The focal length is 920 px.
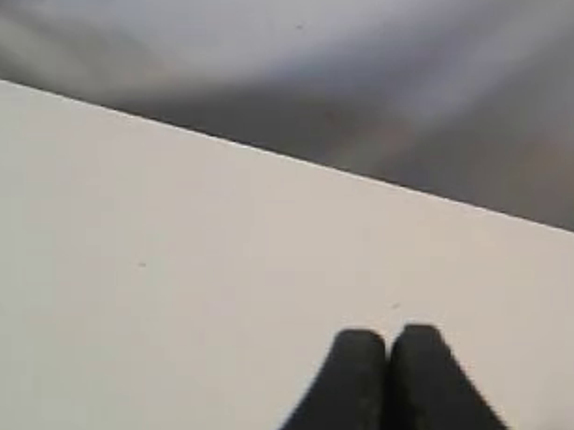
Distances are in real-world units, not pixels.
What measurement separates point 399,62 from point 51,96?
30.6 cm

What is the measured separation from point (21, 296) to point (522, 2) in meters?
0.480

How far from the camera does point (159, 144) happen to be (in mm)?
696

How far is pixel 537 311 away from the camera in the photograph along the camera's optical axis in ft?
2.082

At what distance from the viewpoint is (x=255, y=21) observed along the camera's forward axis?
0.829m

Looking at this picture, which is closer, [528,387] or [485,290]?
[528,387]

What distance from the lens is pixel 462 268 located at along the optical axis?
654mm

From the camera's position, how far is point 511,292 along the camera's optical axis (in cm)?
64.5

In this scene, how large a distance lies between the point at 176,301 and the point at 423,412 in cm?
49.9

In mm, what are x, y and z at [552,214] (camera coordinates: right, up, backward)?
(275, 1, -934)

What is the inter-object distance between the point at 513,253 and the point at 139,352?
0.287m

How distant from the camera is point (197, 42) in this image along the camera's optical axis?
85.4 centimetres

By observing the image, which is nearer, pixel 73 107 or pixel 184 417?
pixel 184 417

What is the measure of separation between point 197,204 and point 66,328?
13.9 cm

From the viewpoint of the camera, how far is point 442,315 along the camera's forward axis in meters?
0.615

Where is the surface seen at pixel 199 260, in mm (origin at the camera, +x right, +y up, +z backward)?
(-57, -30, -614)

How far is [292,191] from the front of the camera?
26.88 inches

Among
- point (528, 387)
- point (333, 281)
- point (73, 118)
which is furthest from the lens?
point (73, 118)

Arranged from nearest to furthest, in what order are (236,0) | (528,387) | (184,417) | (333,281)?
(184,417), (528,387), (333,281), (236,0)

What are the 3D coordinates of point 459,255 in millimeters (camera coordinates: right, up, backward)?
(125, -30, -663)

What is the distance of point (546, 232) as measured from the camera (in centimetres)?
70.2

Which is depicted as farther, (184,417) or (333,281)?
(333,281)

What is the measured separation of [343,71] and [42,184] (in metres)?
0.316
